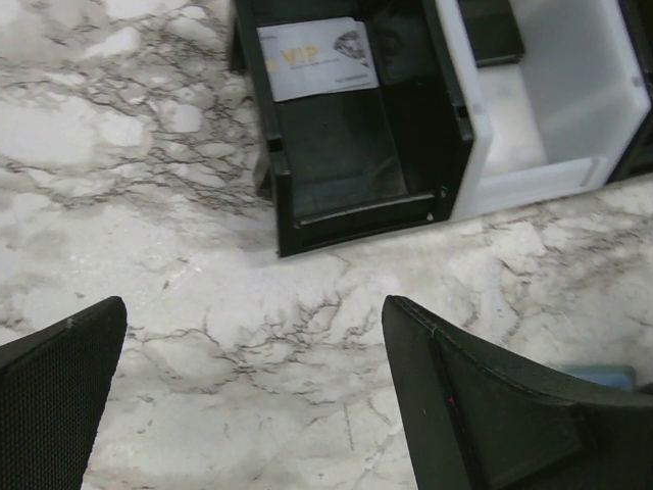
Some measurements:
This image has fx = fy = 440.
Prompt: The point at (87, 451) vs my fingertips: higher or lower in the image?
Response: lower

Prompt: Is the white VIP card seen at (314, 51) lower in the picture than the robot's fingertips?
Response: no

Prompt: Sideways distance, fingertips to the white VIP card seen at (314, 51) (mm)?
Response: right by 38 mm

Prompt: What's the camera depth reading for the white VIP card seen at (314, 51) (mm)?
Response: 323 mm

